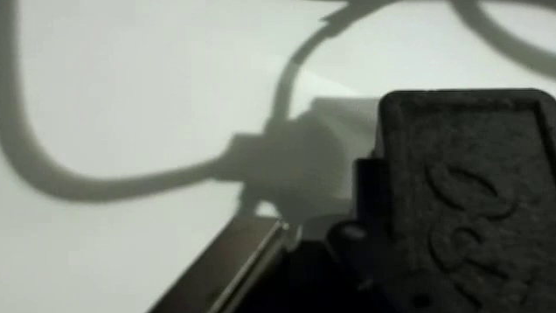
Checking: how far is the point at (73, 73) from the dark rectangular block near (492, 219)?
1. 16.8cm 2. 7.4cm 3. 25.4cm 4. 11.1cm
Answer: 1. 16.8cm
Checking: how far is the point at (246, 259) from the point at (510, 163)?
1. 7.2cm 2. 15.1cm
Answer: 1. 7.2cm
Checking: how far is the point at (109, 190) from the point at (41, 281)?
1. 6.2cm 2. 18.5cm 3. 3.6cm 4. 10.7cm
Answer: 3. 3.6cm
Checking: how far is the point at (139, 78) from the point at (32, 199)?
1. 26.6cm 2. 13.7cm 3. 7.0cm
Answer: 3. 7.0cm
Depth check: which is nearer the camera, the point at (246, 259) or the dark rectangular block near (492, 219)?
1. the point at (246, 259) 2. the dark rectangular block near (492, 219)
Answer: 1. the point at (246, 259)
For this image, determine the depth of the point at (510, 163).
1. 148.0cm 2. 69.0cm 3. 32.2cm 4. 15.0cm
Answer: 4. 15.0cm
